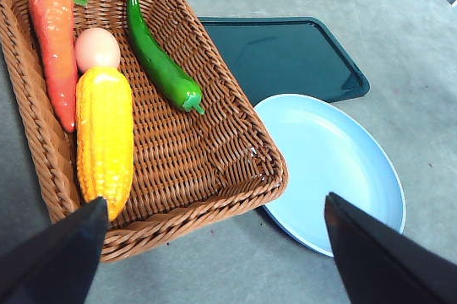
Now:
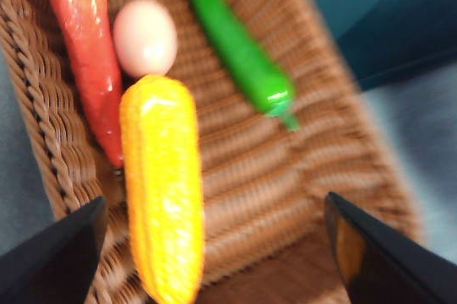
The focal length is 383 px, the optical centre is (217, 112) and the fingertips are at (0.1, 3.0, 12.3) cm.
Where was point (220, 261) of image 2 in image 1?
[146, 205]
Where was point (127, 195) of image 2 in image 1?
[78, 138]
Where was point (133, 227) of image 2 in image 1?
[82, 154]
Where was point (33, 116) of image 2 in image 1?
[20, 79]
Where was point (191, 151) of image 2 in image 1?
[127, 111]
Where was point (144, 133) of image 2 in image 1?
[95, 95]
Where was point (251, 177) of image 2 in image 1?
[171, 153]
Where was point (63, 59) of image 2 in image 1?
[38, 56]
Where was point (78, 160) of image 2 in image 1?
[45, 120]
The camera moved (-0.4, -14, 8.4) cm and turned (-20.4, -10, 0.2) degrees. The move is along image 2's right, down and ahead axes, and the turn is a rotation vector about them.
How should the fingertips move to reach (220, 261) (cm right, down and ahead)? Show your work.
Same point in image 1: (146, 205)
Lens distortion: small
Corrected for the turn = (146, 205) rotated by (20.4, 10, -0.2) degrees = (215, 66)
Shift in y = 66 - 261 = -195 px
Pixels from centre = 66 - 112 = -46 px
Depth = (focal length * move down - pixels from centre * move ahead) / shift = (383 * (-14) - (-46) * 8.4) / (-195) = (-5362 - (-386.4)) / (-195) = -4975.6 / (-195) = 25.5 cm
Right of the camera = (x - centre x) * depth / focal length = (220 - 217) * 25.5 / 383 = 0.2 cm
Down from the camera = (y - centre y) * depth / focal length = (261 - 112) * 25.5 / 383 = 9.9 cm
From the fingertips = (right, down, depth) - fingertips = (0.2, 9.9, 25.5) - (0.1, 3.0, 12.3) = (0.1, 6.9, 13.2) cm
Would closing now pinch that exact spot? no
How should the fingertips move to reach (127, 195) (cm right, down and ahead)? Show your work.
Same point in image 1: (78, 138)
Lens distortion: small
Corrected for the turn = (78, 138) rotated by (20.4, 10, -0.2) degrees = (146, 1)
Shift in y = 1 - 195 = -194 px
Pixels from centre = 1 - 112 = -111 px
Depth = (focal length * move down - pixels from centre * move ahead) / shift = (383 * (-14) - (-111) * 8.4) / (-194) = (-5362 - (-932.4)) / (-194) = -4429.6 / (-194) = 22.8 cm
Right of the camera = (x - centre x) * depth / focal length = (127 - 217) * 22.8 / 383 = -5.4 cm
Down from the camera = (y - centre y) * depth / focal length = (195 - 112) * 22.8 / 383 = 4.9 cm
From the fingertips = (right, down, depth) - fingertips = (-5.4, 4.9, 22.8) - (0.1, 3.0, 12.3) = (-5.5, 1.9, 10.5) cm
Would closing now pinch that exact spot? no
